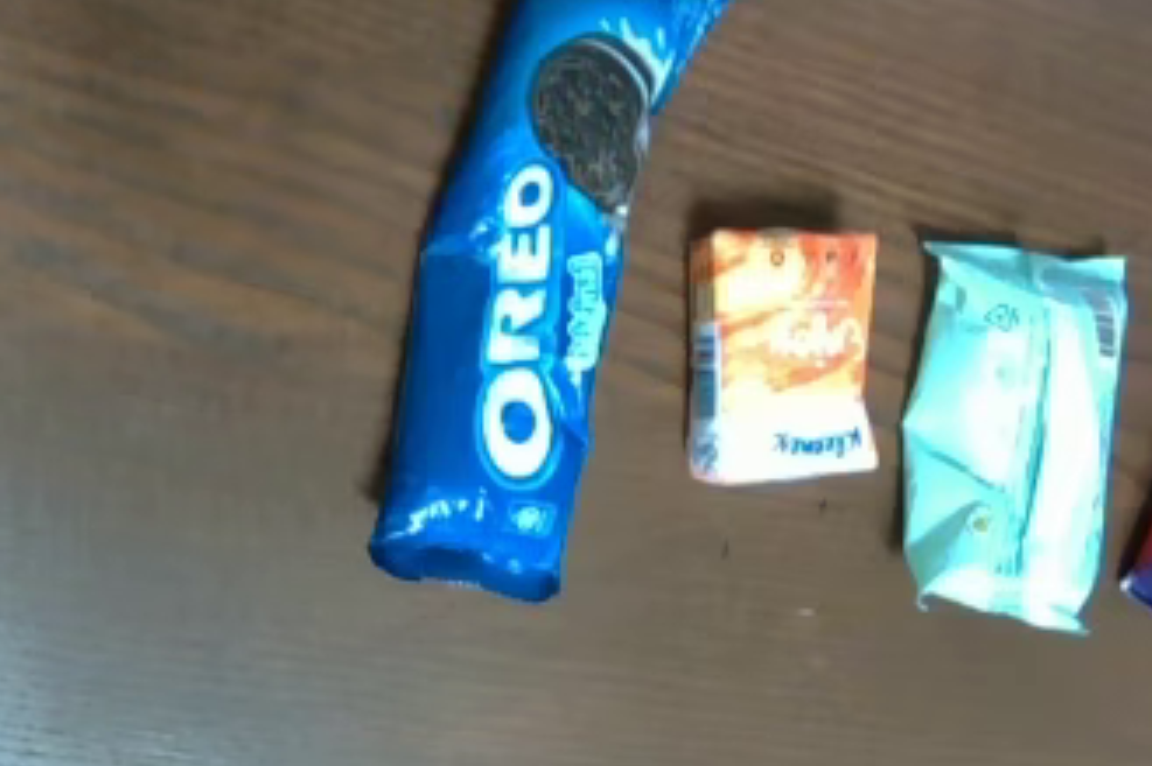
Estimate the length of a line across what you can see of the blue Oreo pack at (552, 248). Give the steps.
Real size ≈ 5.2 cm
Opposite edges: (439, 215), (620, 268)
Size in the image = sqrt((620 - 439)^2 + (268 - 215)^2) = 189 px
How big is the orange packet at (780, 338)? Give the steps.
Real size ≈ 7.2 cm
Opposite edges: (779, 231), (782, 476)
Size in the image = sqrt((782 - 779)^2 + (476 - 231)^2) = 245 px
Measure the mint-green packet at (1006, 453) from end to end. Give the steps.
Real size ≈ 11.6 cm
Opposite edges: (990, 609), (1027, 254)
Size in the image = sqrt((1027 - 990)^2 + (609 - 254)^2) = 357 px
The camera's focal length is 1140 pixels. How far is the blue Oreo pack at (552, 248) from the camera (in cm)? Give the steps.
Depth = focal length * real size / size in the image = 1140 * 5.2 / 189 = 31.4 cm
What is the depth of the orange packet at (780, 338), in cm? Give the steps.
Depth = focal length * real size / size in the image = 1140 * 7.2 / 245 = 33.5 cm
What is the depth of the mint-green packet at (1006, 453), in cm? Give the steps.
Depth = focal length * real size / size in the image = 1140 * 11.6 / 357 = 37.0 cm
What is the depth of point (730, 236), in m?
0.332
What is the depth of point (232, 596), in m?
0.323
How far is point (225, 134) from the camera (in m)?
0.311
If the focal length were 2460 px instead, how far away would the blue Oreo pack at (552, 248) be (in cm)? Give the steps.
Depth = focal length * real size / size in the image = 2460 * 5.2 / 189 = 67.7 cm
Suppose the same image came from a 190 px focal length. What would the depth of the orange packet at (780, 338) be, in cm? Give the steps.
Depth = focal length * real size / size in the image = 190 * 7.2 / 245 = 5.6 cm
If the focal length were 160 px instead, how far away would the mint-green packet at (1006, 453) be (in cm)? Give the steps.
Depth = focal length * real size / size in the image = 160 * 11.6 / 357 = 5.2 cm
